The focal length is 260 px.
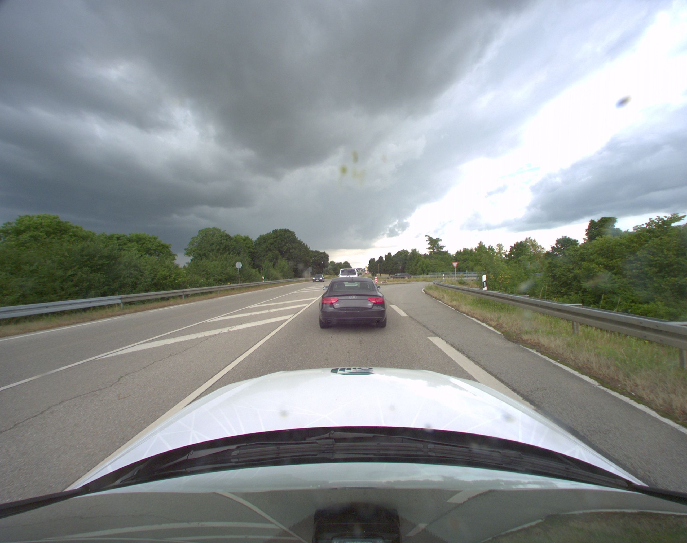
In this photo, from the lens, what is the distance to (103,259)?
12.1 m

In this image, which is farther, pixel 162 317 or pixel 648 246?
pixel 648 246

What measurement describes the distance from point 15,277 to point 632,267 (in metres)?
27.0

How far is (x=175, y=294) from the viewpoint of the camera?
1409cm

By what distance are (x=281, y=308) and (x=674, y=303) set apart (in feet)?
53.3

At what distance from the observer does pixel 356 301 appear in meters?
6.20

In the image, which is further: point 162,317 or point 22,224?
point 22,224

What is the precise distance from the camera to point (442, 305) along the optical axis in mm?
11528

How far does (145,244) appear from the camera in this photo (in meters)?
40.8

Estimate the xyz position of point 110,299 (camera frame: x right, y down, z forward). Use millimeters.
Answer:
(-9553, 1154, 10312)

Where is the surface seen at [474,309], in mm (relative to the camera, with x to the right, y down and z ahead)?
(4496, 1370, 9147)

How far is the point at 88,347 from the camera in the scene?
5.46 m

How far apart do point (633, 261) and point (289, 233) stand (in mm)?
55017

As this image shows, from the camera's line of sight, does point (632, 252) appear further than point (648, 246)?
Yes

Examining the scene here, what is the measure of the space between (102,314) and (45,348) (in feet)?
16.9

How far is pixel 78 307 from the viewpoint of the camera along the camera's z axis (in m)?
9.08

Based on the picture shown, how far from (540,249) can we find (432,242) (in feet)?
93.9

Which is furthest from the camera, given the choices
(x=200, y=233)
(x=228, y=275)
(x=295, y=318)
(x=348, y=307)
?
(x=200, y=233)

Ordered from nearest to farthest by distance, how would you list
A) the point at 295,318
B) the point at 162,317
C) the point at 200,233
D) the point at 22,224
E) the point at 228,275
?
the point at 295,318 < the point at 162,317 < the point at 228,275 < the point at 22,224 < the point at 200,233

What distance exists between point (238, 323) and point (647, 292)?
57.7 ft

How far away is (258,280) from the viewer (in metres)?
31.9

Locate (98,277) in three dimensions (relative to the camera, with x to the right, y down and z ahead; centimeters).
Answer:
(-1092, 31, 1123)

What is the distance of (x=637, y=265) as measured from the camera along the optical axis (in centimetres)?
1277
